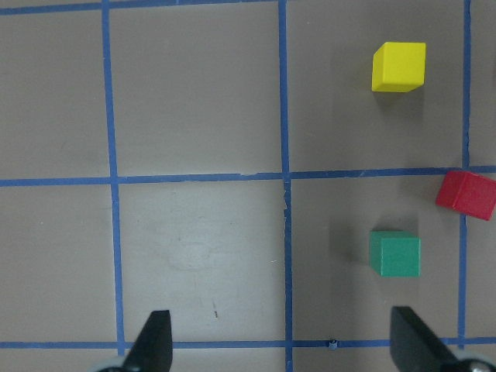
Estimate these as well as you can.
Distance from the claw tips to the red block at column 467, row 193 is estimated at 15.1 in.
